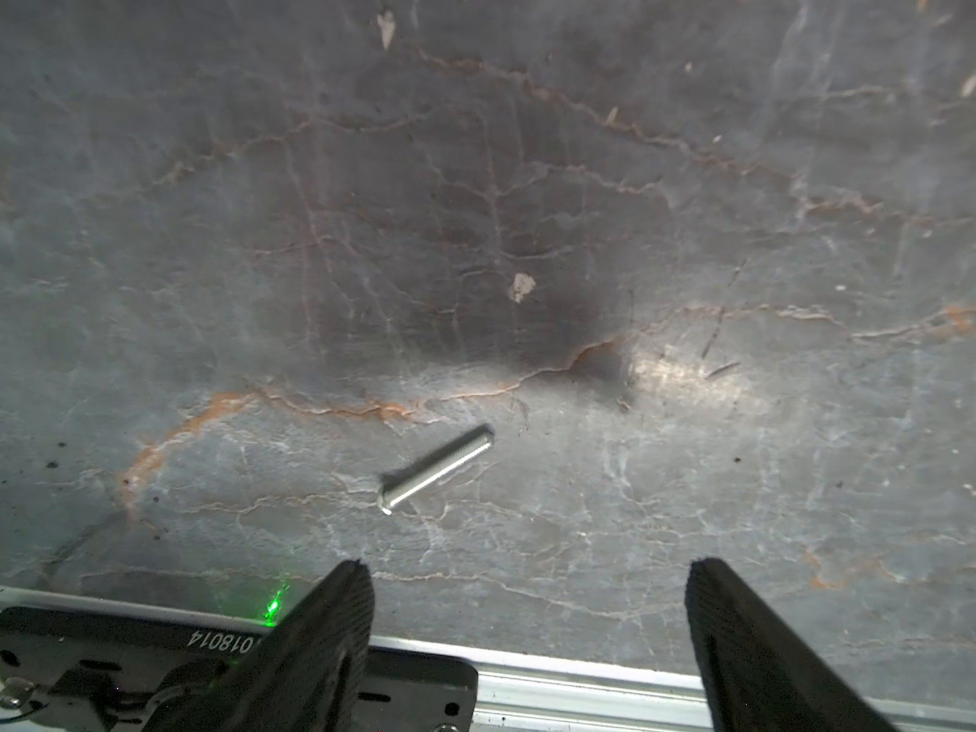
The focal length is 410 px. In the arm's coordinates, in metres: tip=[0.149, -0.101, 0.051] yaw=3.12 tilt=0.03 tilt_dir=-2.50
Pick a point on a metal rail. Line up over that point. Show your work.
Metal rail: at (566, 684)
Going straight down, the gripper lands at: (519, 467)
Error right in the image ≈ 0.021 m
Error up in the image ≈ -0.118 m
Image right, in the arm's axes = (cos(yaw), sin(yaw)) = (cos(3.12), sin(3.12)) = (-1.000, 0.022)
Image up, in the arm's axes = (-sin(yaw), cos(yaw)) = (-0.022, -1.000)
Move = error right · image right + error up · image up = 0.021 · (-1.000, 0.022) + (-0.118) · (-0.022, -1.000) = (-0.018, 0.118) m
Target = tip + move = (0.149, -0.101) + (-0.018, 0.118) = (0.131, 0.017) m
Length of the move = √((-0.018)² + 0.118²) = 0.119 m
Already lined up (within 0.02 m)? 0.119 ≥ 0.02, so no
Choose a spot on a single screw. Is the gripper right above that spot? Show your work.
Single screw: at (436, 470)
Going straight down, the gripper lands at: (519, 467)
Error right in the image ≈ -0.026 m
Error up in the image ≈ 0.000 m
Image right, in the arm's axes = (cos(yaw), sin(yaw)) = (cos(3.12), sin(3.12)) = (-1.000, 0.022)
Image up, in the arm's axes = (-sin(yaw), cos(yaw)) = (-0.022, -1.000)
Move = error right · image right + error up · image up = -0.026 · (-1.000, 0.022) + 0.000 · (-0.022, -1.000) = (0.026, -0.001) m
Target = tip + move = (0.149, -0.101) + (0.026, -0.001) = (0.175, -0.102) m
Length of the move = √(0.026² + (-0.001)²) = 0.026 m
Lined up (within 0.02 m)? 0.026 ≥ 0.02, so no
